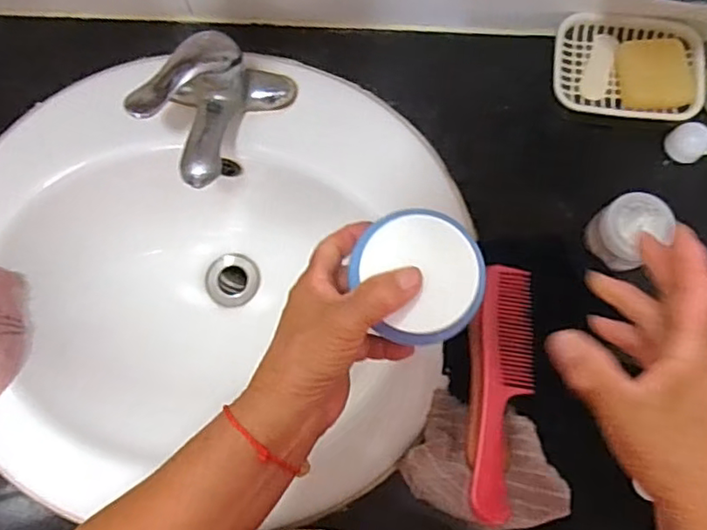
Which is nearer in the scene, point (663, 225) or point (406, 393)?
point (663, 225)

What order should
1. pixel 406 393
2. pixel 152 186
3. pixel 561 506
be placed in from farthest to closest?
pixel 152 186, pixel 406 393, pixel 561 506

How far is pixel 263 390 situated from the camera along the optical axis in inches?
13.28

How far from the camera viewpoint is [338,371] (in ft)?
1.12

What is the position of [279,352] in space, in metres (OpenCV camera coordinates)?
(-0.042, 0.050, 0.348)

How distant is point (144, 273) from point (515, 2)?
47.8cm

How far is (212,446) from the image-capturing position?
0.33m

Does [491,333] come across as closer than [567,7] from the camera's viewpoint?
Yes

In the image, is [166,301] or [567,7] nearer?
[567,7]

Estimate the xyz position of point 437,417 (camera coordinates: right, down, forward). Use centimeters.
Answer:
(7.1, 13.0, 51.8)

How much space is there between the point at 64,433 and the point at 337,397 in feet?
1.16

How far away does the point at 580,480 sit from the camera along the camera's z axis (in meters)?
0.51

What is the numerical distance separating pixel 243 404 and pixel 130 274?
1.200 feet

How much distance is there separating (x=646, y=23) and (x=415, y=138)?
0.25 meters

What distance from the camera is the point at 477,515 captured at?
46.7 centimetres

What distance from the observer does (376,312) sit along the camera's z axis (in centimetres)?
33.8

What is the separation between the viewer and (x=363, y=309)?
0.34 metres

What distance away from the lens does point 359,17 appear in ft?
1.95

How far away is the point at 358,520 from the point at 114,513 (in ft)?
0.97

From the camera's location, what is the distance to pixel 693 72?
58.0 cm

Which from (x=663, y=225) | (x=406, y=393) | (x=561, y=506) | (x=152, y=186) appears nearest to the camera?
(x=561, y=506)

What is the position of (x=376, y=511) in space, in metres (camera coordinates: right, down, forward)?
(0.022, 0.233, 0.578)

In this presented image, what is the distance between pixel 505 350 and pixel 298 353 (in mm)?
237
